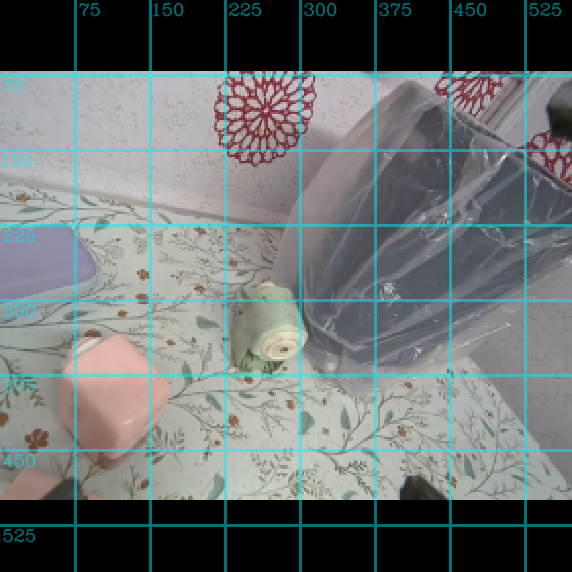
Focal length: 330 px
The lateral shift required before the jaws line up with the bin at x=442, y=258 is 0.176 m to the right.
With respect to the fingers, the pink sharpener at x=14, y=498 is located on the left.
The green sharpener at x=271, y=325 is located 0.245 m from the end effector's fingertips.
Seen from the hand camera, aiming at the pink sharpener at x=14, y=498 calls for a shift down.
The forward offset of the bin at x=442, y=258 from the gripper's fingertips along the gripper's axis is 0.228 m.
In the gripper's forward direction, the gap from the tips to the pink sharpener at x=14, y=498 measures 0.047 m.
